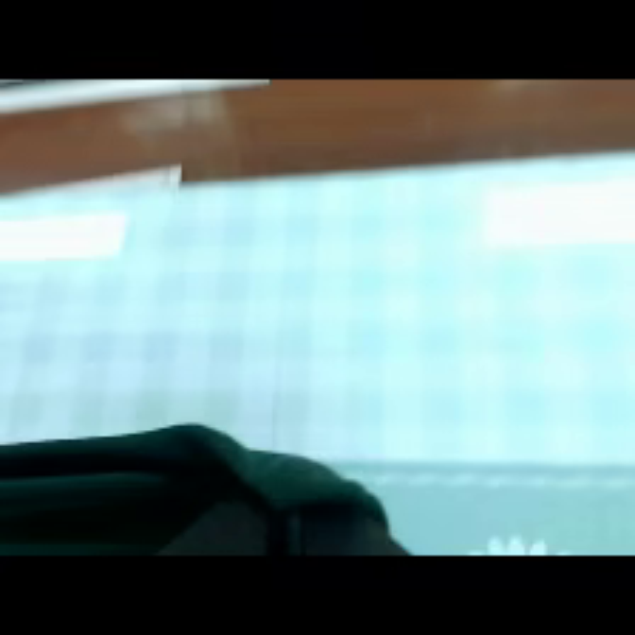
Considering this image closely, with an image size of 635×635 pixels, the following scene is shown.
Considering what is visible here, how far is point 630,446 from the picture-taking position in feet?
1.220
